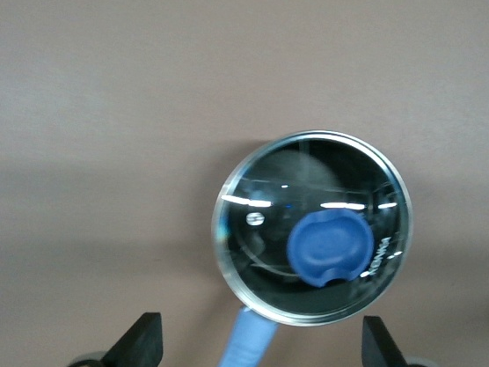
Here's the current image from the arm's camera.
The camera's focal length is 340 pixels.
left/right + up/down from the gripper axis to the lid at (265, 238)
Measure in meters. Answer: The sideways and vertical offset from the gripper's axis to the lid at (265, 238) is 0.007 m to the left and 0.020 m up.
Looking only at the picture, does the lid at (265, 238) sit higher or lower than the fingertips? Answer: The lid at (265, 238) is higher in the picture.
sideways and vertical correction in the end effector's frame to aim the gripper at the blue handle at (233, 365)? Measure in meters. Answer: Move 0.035 m to the left and 0.090 m down.
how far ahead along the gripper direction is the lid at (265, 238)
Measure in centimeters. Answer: Looks like 14.4 cm.
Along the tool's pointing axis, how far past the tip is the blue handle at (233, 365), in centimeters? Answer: 12.7 cm ahead.
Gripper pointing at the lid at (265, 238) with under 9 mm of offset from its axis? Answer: Nope.
